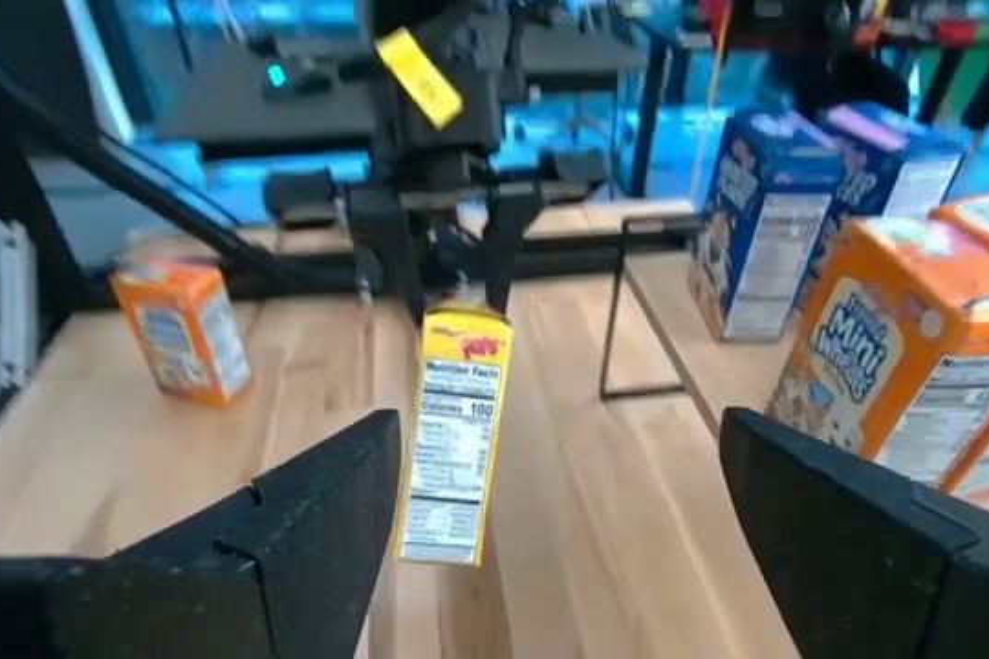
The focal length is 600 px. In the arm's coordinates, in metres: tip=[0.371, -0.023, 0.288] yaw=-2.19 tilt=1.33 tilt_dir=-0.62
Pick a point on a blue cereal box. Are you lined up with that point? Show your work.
Blue cereal box: at (900, 156)
Where the gripper would land if lowered straight down: below the image
Error right in the image ≈ 0.193 m
Error up in the image ≈ 0.229 m
Image right, in the arm's axes = (cos(yaw), sin(yaw)) = (cos(-2.19), sin(-2.19)) = (-0.580, -0.814)
Image up, in the arm's axes = (-sin(yaw), cos(yaw)) = (0.814, -0.580)
Move = error right × image right + error up × image up = 0.193 × (-0.580, -0.814) + 0.229 × (0.814, -0.580) = (0.074, -0.290) m
Goal = tip + move = (0.371, -0.023) + (0.074, -0.290) = (0.445, -0.313) m
Length of the move = √(0.074² + (-0.290)²) = 0.299 m
Lined up (within 0.02 m)? 0.299 ≥ 0.02, so no
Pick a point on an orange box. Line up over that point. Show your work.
Orange box: at (929, 323)
Where the gripper would land if lowered straight down: below the image
Error right in the image ≈ 0.135 m
Error up in the image ≈ 0.093 m
Image right, in the arm's axes = (cos(yaw), sin(yaw)) = (cos(-2.19), sin(-2.19)) = (-0.580, -0.814)
Image up, in the arm's axes = (-sin(yaw), cos(yaw)) = (0.814, -0.580)
Move = error right × image right + error up × image up = 0.135 × (-0.580, -0.814) + 0.093 × (0.814, -0.580) = (-0.003, -0.164) m
Goal = tip + move = (0.371, -0.023) + (-0.003, -0.164) = (0.368, -0.187) m
Length of the move = √((-0.003)² + (-0.164)²) = 0.164 m
Lined up to begin with (within 0.02 m)? 0.164 ≥ 0.02, so no
